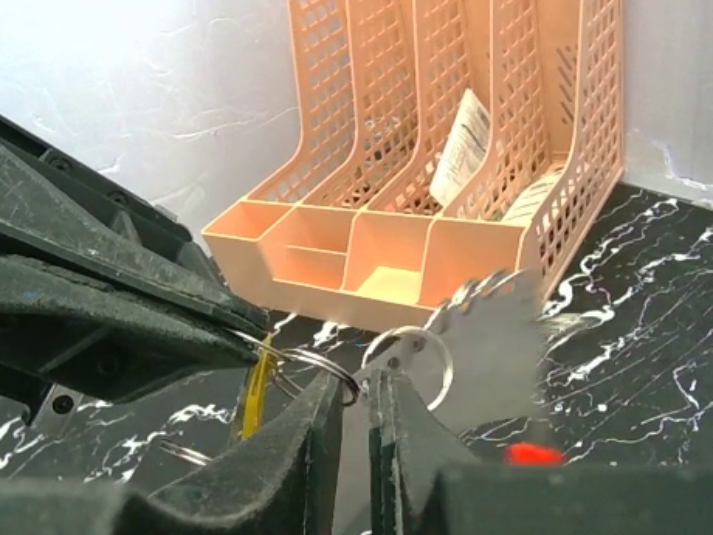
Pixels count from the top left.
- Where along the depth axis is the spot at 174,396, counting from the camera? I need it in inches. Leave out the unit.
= 22.2
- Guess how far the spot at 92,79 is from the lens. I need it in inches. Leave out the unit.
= 26.4
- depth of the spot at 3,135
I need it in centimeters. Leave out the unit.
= 18.8
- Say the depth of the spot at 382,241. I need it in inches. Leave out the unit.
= 22.1
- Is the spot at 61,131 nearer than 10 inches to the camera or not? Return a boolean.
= False
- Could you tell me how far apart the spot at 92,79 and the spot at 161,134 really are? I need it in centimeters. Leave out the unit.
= 8.9
